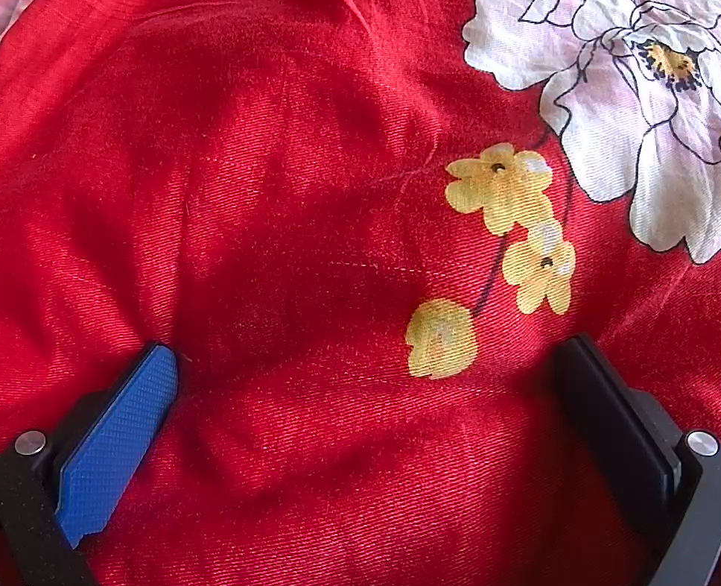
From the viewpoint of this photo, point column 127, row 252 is 0.100 metres away.
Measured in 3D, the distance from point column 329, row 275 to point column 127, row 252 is 0.050 metres.
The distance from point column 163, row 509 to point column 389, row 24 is 0.132 metres.
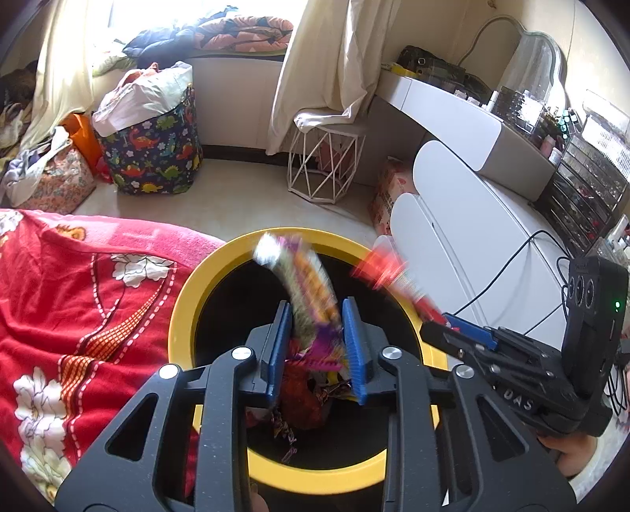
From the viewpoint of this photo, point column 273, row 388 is 0.067 metres away.
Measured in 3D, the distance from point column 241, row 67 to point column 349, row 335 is 1.346 metres.
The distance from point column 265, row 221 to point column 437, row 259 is 0.755 metres.
